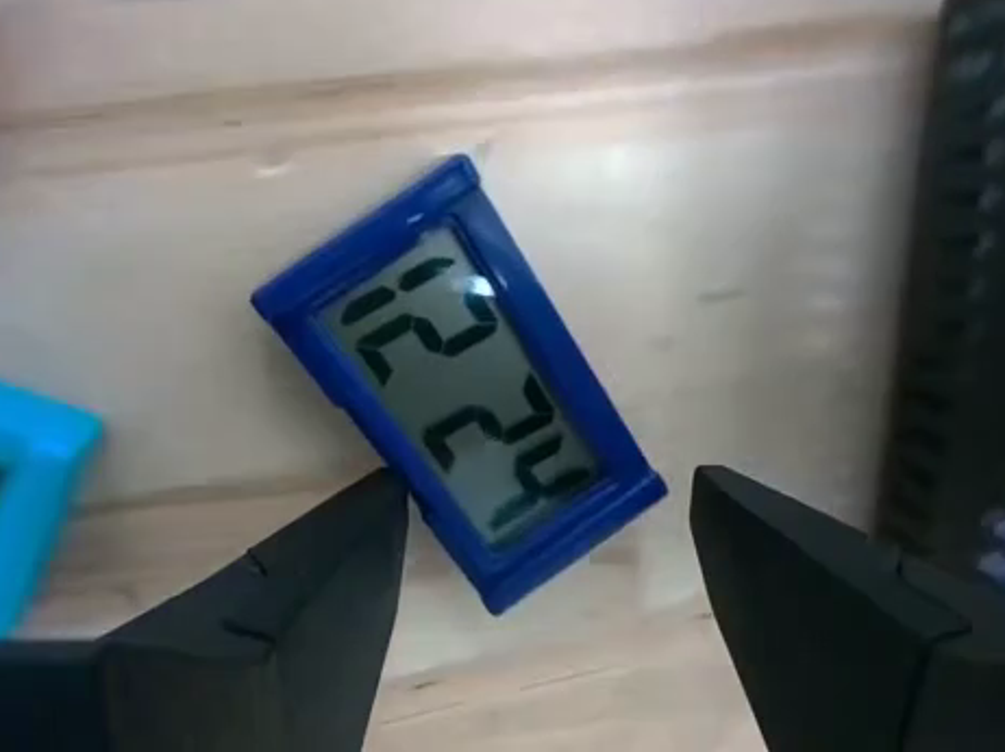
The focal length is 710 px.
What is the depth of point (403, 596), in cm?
12.3
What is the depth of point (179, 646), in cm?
5.6
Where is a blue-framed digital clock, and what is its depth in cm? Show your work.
Position in the image: (414, 318)
Opposite edges: (356, 224), (584, 553)
Size in pixels = sqrt((584 - 356)^2 + (553 - 224)^2) = 400 px
True size ≈ 6.1 cm
Distance = focal length * true size / size in pixels = 710 * 6.1 / 400 = 10.8 cm
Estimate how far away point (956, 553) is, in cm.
11.8
